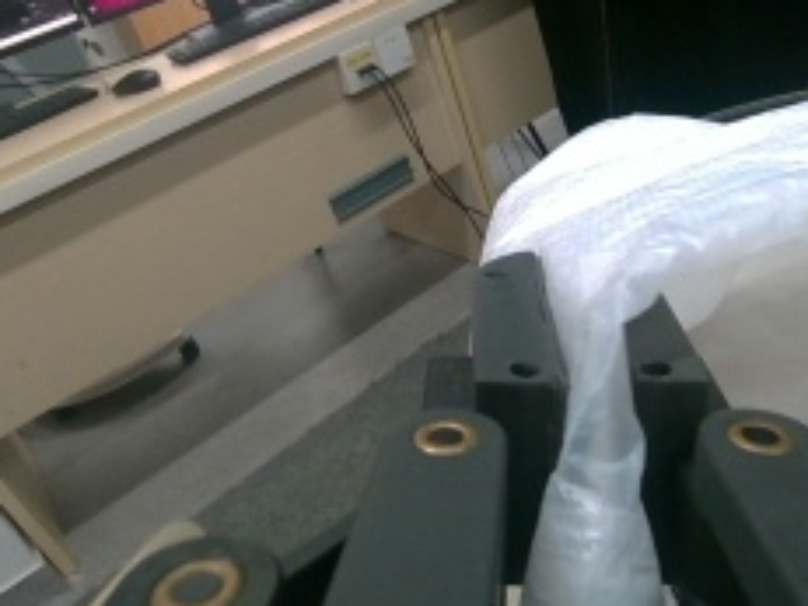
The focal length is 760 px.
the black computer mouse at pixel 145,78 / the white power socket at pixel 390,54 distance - 47.7 cm
